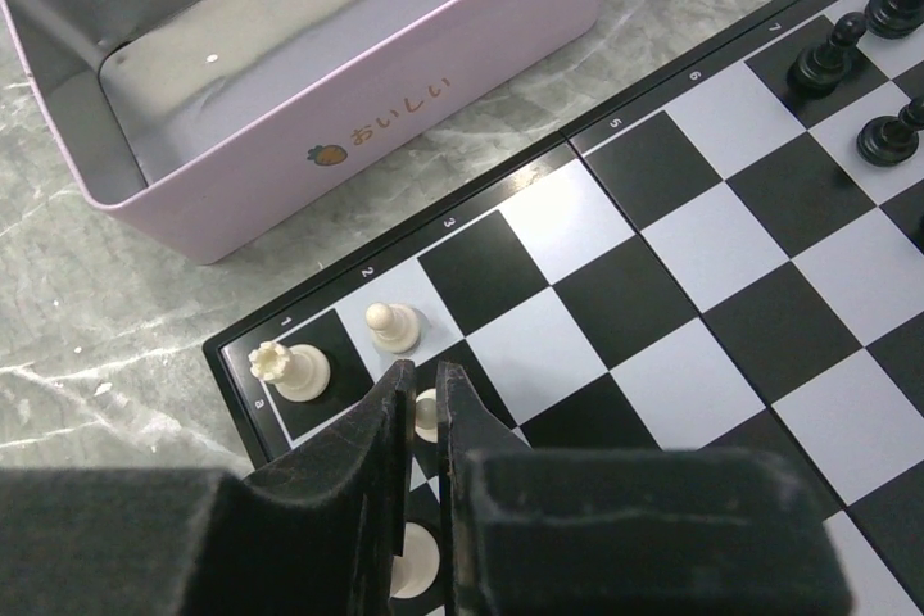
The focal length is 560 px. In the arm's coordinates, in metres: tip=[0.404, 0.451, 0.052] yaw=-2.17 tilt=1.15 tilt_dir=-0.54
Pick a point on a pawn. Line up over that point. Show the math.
Pawn: at (886, 141)
Going straight down, the gripper lands at: (439, 386)
Error right in the image ≈ 0.136 m
Error up in the image ≈ 0.070 m
Image right, in the arm's axes = (cos(yaw), sin(yaw)) = (cos(-2.17), sin(-2.17)) = (-0.564, -0.826)
Image up, in the arm's axes = (-sin(yaw), cos(yaw)) = (0.826, -0.564)
Move = error right × image right + error up × image up = 0.136 × (-0.564, -0.826) + 0.070 × (0.826, -0.564) = (-0.019, -0.152) m
Goal = tip + move = (0.404, 0.451) + (-0.019, -0.152) = (0.385, 0.299) m
Length of the move = √((-0.019)² + (-0.152)²) = 0.153 m
Lined up before the move (within 0.02 m)? 0.153 ≥ 0.02, so no
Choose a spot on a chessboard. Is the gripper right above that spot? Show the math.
Chessboard: at (689, 285)
Going straight down, the gripper lands at: (439, 386)
Error right in the image ≈ 0.077 m
Error up in the image ≈ 0.029 m
Image right, in the arm's axes = (cos(yaw), sin(yaw)) = (cos(-2.17), sin(-2.17)) = (-0.564, -0.826)
Image up, in the arm's axes = (-sin(yaw), cos(yaw)) = (0.826, -0.564)
Move = error right × image right + error up × image up = 0.077 × (-0.564, -0.826) + 0.029 × (0.826, -0.564) = (-0.019, -0.080) m
Goal = tip + move = (0.404, 0.451) + (-0.019, -0.080) = (0.385, 0.371) m
Length of the move = √((-0.019)² + (-0.080)²) = 0.082 m
Lined up (within 0.02 m)? 0.082 ≥ 0.02, so no
